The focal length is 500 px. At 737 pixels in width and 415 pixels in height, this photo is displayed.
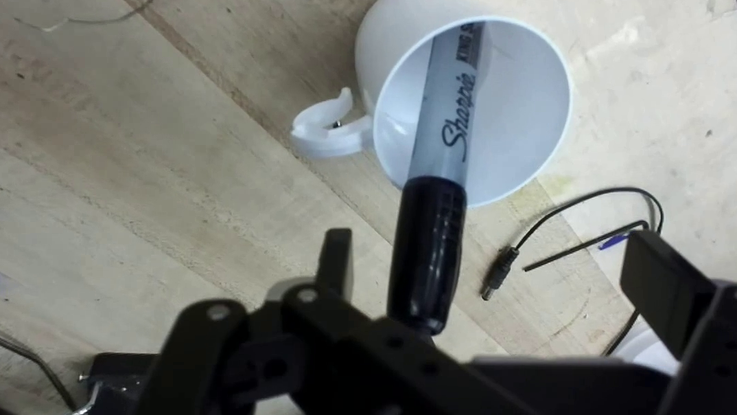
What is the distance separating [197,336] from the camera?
0.334 feet

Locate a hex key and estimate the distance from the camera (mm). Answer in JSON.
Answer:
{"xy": [585, 246], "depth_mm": 329}

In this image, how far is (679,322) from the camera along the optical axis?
12.7cm

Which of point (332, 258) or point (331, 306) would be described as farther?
point (332, 258)

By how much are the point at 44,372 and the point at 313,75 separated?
24.5cm

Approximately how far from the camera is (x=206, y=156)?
0.837 feet

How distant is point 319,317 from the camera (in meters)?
0.109

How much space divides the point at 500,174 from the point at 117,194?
0.189 meters

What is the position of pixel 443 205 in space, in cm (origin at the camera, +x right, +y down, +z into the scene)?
(2.5, -0.1, 16.5)

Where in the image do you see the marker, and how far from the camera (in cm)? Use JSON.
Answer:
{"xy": [442, 133], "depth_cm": 17.7}

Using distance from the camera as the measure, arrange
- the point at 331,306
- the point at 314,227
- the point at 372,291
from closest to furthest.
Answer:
the point at 331,306
the point at 314,227
the point at 372,291

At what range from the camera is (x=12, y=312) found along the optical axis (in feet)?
0.951

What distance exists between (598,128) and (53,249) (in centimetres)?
30.2

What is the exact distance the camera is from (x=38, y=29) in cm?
21.2

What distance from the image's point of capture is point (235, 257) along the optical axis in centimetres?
29.1

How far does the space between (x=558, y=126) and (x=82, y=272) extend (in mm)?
254

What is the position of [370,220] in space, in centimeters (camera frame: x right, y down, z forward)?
(0.1, 0.8, 29.2)

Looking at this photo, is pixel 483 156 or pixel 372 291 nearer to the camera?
pixel 483 156

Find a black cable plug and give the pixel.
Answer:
(499,272)

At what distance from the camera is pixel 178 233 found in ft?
0.909
